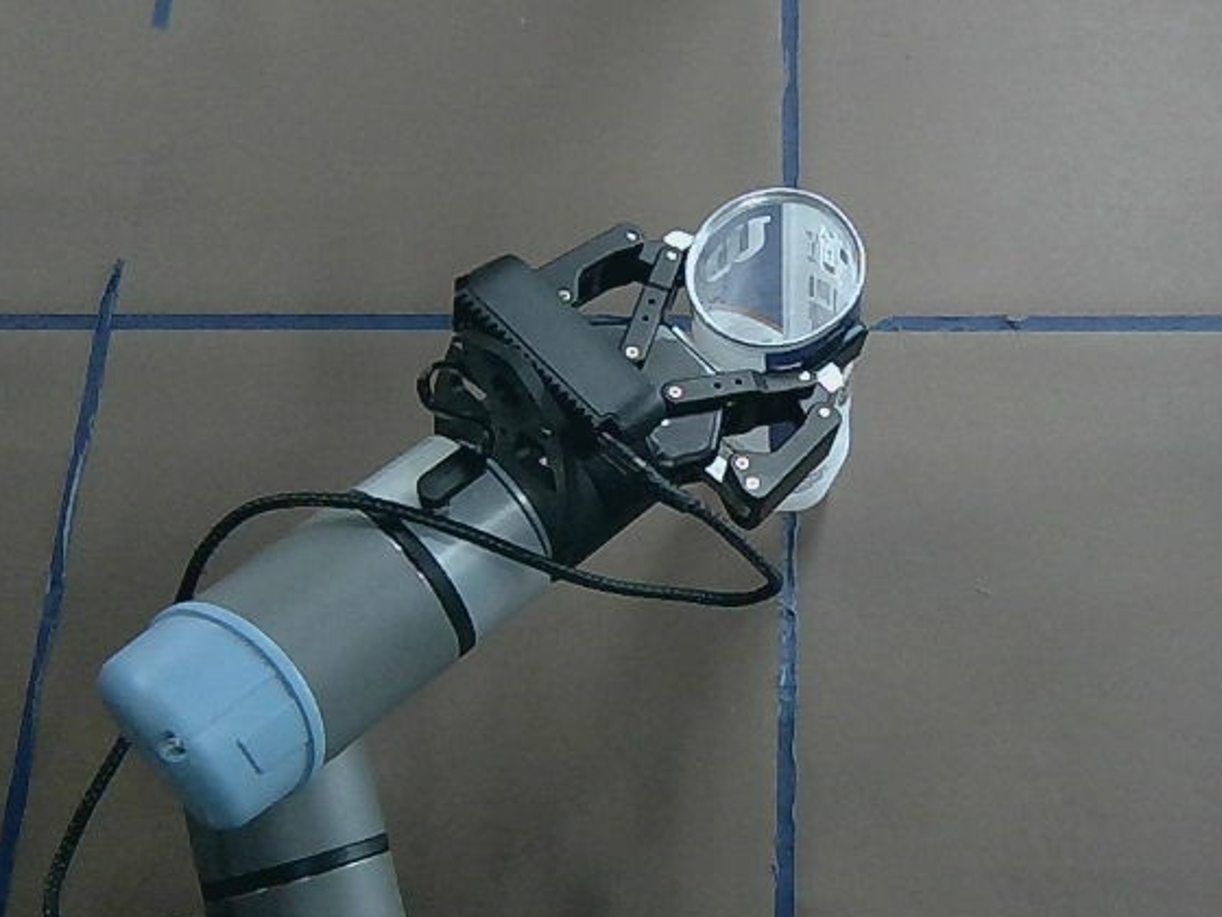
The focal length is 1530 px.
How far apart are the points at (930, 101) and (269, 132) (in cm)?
40.8
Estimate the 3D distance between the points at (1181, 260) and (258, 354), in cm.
54.7
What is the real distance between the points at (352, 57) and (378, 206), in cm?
10.8
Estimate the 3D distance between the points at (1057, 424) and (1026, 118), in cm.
20.6
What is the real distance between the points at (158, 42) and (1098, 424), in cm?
63.6
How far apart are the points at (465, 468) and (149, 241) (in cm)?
46.3
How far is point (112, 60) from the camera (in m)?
0.96
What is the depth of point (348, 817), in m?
0.62
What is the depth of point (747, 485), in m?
0.62
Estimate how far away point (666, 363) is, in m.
0.64
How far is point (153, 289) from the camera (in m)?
0.90
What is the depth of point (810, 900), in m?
0.78
